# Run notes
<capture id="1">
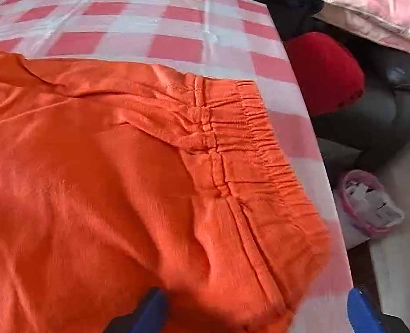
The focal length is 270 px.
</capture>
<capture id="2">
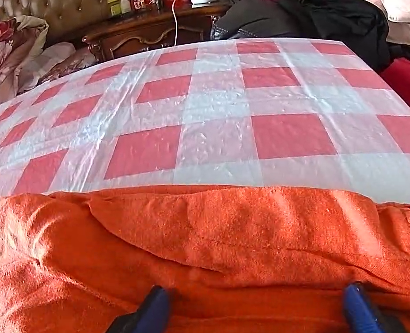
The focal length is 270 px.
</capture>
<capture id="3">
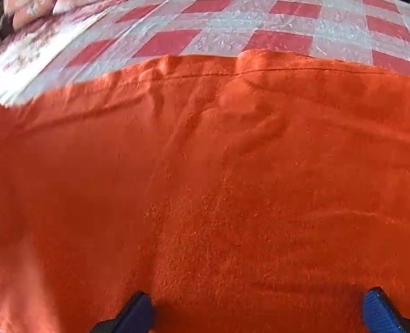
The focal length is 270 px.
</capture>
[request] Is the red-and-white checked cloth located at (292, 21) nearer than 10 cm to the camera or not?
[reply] no
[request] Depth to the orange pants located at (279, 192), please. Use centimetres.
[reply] 13 cm
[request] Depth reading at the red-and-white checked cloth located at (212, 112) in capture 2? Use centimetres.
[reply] 24 cm
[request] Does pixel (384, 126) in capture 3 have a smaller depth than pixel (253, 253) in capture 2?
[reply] no
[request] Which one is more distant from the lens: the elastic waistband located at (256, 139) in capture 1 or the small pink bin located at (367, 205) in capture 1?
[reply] the small pink bin
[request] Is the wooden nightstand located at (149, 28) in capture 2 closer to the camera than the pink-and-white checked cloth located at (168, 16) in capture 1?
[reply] no
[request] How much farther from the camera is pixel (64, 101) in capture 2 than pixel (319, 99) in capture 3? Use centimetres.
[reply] 20 cm
